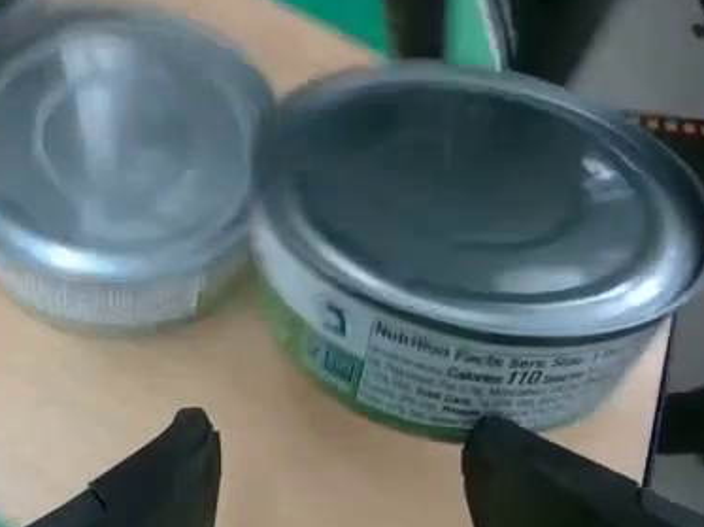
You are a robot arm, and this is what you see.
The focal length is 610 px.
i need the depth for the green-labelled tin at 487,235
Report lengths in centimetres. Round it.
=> Somewhere near 10 centimetres.
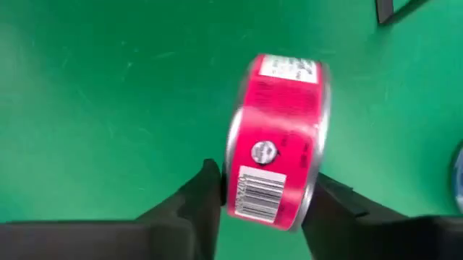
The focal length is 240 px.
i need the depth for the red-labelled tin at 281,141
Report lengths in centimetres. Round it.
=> Somewhere near 7 centimetres.
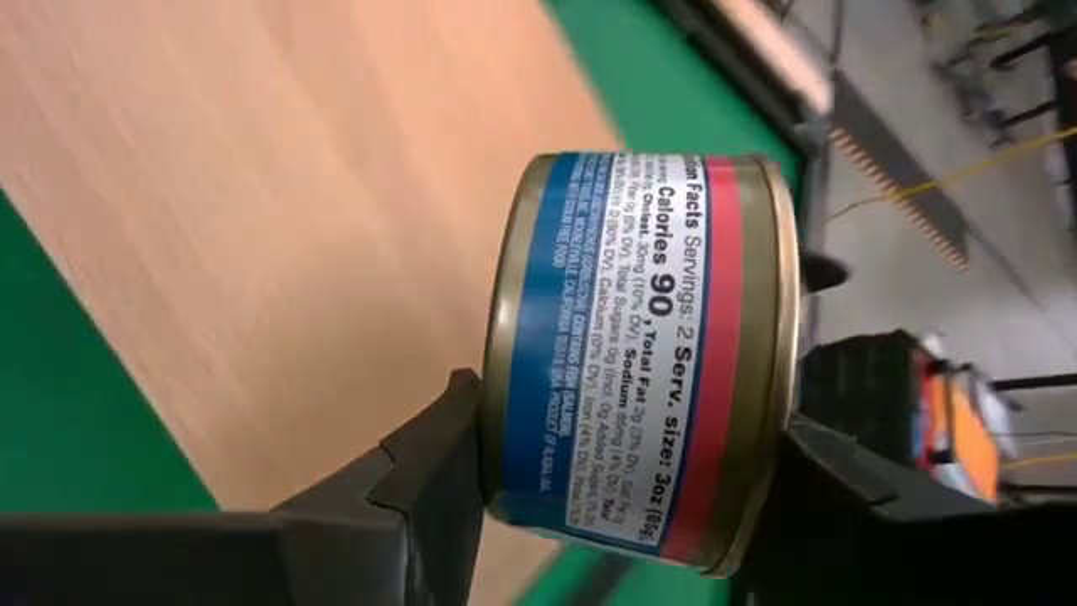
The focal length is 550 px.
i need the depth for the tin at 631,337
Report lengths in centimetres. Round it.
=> Somewhere near 8 centimetres.
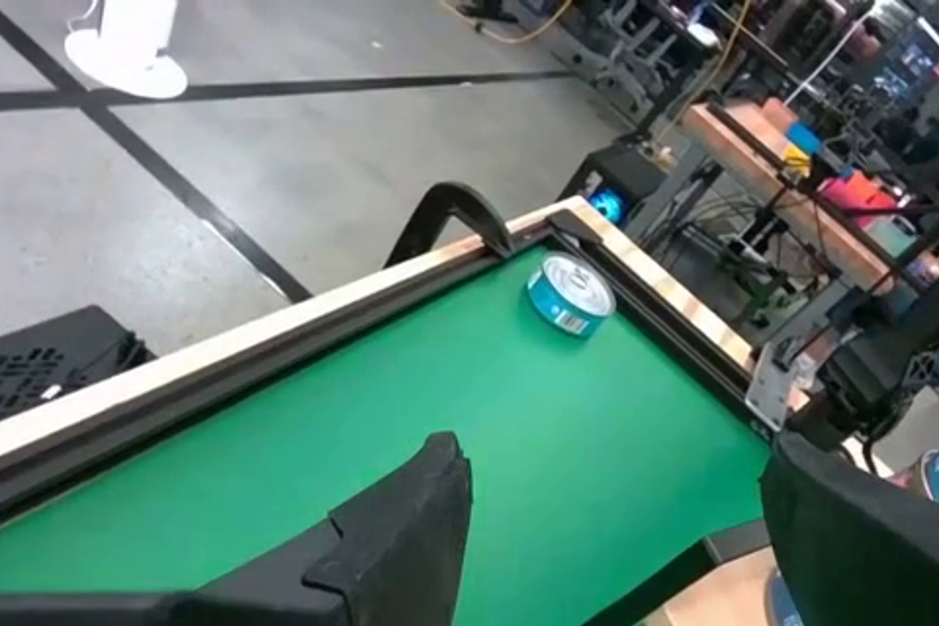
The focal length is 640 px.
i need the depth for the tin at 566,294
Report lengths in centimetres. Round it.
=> Somewhere near 60 centimetres.
